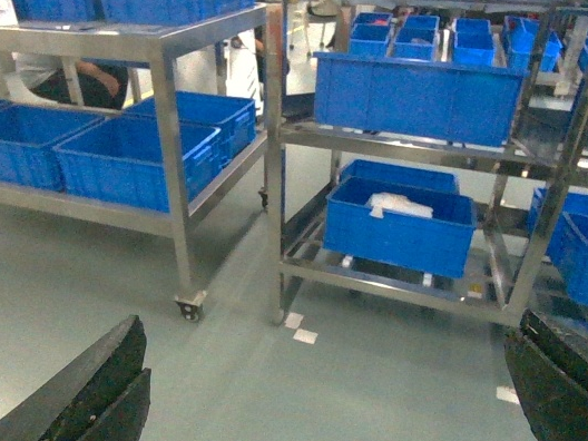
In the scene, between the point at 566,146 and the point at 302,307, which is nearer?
the point at 566,146

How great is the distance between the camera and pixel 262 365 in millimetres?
1353

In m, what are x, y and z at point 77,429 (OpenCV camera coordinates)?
(-0.036, 0.035, 0.075)

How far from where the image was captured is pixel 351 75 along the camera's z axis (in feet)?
3.543

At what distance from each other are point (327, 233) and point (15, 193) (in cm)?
103.1

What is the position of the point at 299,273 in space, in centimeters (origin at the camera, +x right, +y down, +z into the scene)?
(1.5, 15.8, 133.9)

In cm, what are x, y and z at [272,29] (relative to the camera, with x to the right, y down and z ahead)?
(-4.8, -42.6, 100.1)

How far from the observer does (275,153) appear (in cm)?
116.7

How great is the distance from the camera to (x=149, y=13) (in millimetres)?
1320

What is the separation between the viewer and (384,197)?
1.305m

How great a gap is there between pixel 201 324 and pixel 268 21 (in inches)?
38.07

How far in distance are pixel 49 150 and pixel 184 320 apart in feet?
2.258

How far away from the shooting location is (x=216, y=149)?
4.989 ft

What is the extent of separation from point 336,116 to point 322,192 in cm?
68.9

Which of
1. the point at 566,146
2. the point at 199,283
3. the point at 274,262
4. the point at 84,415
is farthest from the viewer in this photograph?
the point at 199,283

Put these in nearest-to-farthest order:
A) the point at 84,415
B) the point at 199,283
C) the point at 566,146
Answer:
the point at 84,415 → the point at 566,146 → the point at 199,283

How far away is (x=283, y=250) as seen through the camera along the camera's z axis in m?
1.363

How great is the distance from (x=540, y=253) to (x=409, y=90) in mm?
488

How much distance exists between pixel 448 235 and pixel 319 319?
531 mm

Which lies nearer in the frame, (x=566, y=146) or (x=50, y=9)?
(x=566, y=146)

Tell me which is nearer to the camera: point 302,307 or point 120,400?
point 120,400

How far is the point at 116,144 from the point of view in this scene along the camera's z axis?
1.663 meters

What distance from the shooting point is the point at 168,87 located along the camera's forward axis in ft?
3.595
